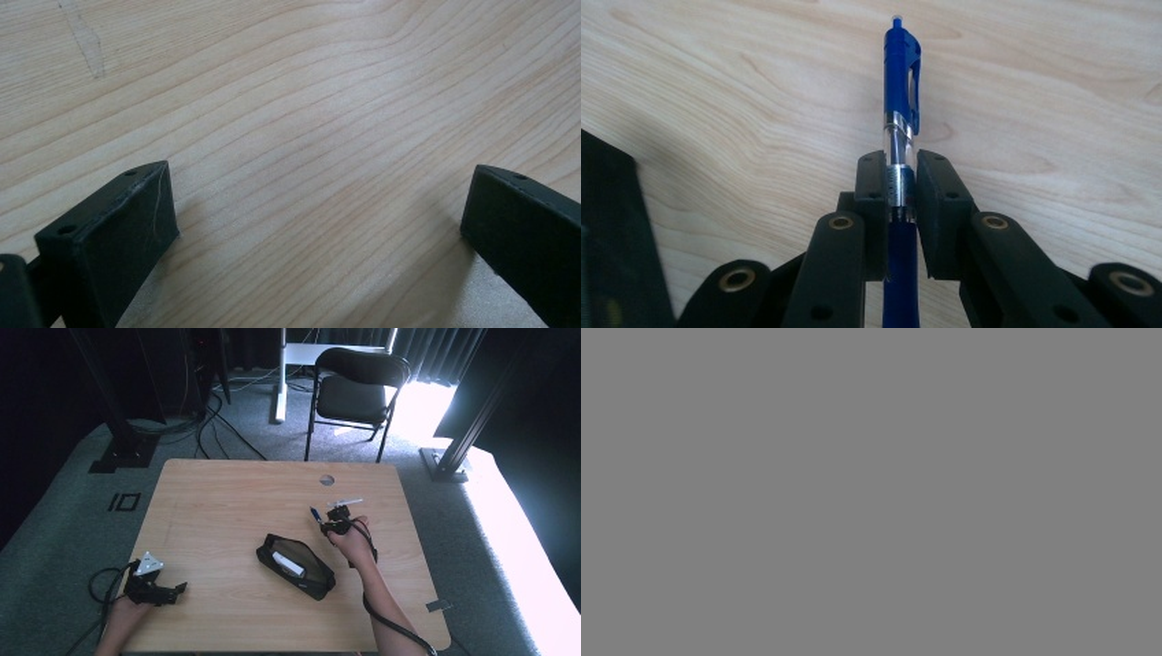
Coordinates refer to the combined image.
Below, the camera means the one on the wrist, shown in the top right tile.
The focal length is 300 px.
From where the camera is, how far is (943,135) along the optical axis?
0.15 m

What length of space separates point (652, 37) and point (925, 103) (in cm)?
19.3

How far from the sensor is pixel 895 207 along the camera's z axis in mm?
96

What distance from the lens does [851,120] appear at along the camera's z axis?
0.16 meters

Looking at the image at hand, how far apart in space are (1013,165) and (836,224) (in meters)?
0.11

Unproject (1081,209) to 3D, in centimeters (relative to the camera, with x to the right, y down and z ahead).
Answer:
(9.6, 2.1, 13.5)

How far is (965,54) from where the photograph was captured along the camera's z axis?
6.78 inches

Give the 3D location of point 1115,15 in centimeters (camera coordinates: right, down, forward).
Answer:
(14.2, -8.6, 17.1)

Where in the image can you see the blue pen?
(899,103)

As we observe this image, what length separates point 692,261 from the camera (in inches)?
5.69

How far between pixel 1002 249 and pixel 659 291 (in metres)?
0.15

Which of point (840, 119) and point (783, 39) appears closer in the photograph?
point (840, 119)

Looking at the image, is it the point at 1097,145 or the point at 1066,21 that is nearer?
the point at 1097,145

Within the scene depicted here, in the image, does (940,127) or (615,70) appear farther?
(615,70)

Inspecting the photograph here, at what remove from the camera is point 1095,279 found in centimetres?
5.7

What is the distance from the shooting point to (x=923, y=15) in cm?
18.6

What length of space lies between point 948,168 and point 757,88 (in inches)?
5.35

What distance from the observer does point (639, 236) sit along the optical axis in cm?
13.8
